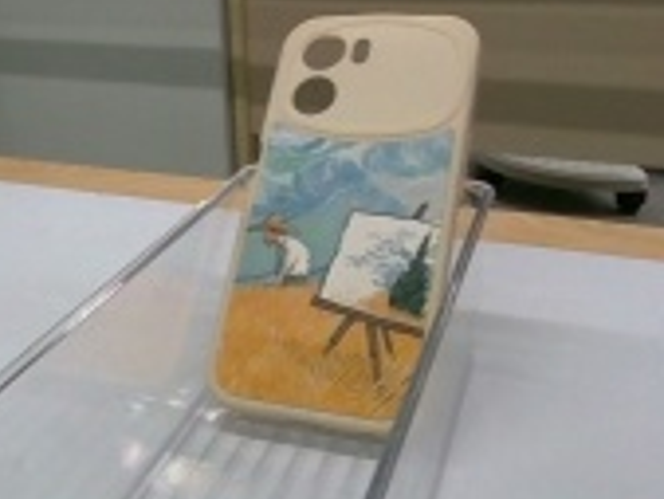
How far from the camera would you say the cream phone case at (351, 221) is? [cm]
The range from the camera to the cream phone case at (351, 221) is 31.8 cm.

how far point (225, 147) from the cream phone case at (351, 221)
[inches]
Between point (225, 147) and the cream phone case at (351, 221), the distance is 54.2 in.

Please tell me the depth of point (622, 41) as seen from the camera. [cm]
Point (622, 41) appears at a camera distance of 139.7 cm.

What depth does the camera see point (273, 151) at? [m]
Point (273, 151) sits 0.338 m from the camera.

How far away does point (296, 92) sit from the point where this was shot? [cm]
The range from the camera to point (296, 92) is 34.7 cm.

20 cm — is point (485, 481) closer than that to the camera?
No.

